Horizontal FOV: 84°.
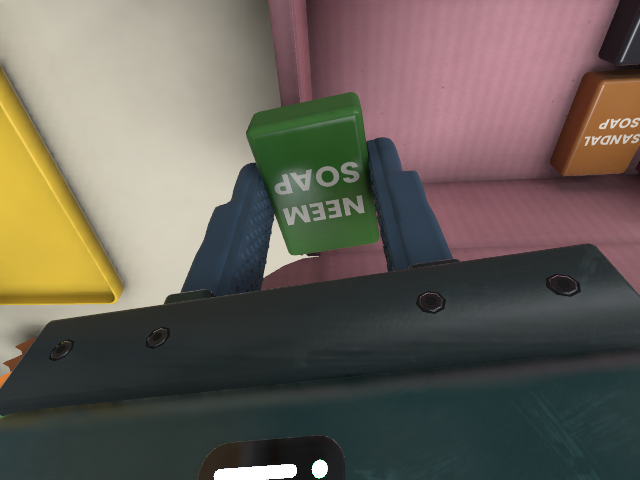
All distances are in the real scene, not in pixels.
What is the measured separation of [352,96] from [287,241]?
0.065 m

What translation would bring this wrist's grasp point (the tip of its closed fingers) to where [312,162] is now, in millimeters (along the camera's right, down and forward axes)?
(-2, 0, -19)

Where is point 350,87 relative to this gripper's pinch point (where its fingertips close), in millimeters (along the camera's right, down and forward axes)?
(20, -66, 71)

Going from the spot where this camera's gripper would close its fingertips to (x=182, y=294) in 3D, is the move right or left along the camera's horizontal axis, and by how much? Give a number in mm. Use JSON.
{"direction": "left", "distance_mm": 34}

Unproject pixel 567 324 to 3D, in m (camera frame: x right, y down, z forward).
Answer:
(0.036, 0.012, 0.052)

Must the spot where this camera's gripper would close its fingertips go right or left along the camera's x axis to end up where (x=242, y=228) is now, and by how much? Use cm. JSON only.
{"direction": "left", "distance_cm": 2.4}

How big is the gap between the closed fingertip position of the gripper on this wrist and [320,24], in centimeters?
10.5

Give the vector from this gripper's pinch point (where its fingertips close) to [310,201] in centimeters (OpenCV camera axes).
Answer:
(-0.3, 1.4, -0.8)

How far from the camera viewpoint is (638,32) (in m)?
0.182

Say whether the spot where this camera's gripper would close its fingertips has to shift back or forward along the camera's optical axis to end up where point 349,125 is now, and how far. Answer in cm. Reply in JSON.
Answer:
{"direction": "back", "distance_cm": 2.9}

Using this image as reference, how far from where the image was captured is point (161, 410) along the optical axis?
5.4cm

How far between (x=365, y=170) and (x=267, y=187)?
3.8 cm

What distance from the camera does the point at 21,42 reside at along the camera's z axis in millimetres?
209

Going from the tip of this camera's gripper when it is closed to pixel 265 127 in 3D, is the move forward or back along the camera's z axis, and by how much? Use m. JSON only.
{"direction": "back", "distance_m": 0.026}

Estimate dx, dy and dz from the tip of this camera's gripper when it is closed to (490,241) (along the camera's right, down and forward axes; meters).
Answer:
(0.103, 0.030, 0.062)

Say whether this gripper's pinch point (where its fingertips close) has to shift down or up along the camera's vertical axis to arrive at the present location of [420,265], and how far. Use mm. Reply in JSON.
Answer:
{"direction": "down", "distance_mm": 35}

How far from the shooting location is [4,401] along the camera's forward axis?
0.063 m

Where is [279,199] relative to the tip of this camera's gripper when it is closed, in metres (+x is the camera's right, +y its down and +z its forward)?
(-0.016, 0.013, -0.009)

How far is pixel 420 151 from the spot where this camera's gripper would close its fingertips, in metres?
0.125

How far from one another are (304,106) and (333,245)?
5.9cm
